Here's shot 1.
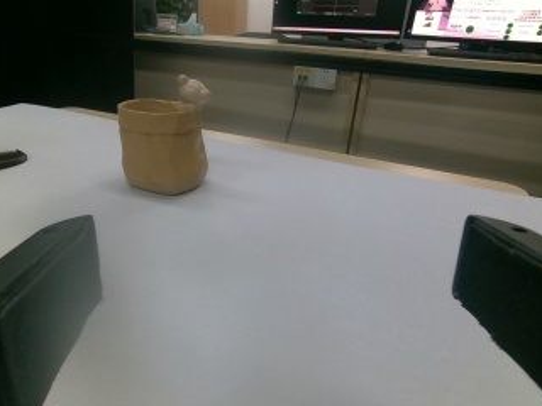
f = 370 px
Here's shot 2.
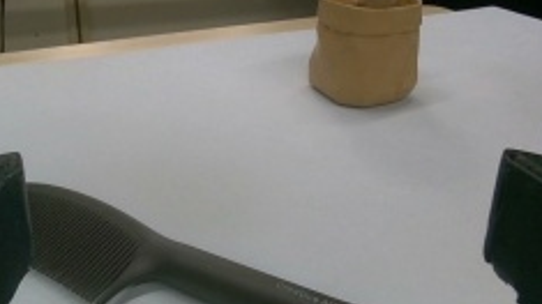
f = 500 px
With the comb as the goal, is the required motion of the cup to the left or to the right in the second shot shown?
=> left
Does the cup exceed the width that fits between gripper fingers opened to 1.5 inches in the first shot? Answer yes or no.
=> Yes.
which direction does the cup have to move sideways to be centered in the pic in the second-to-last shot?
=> right
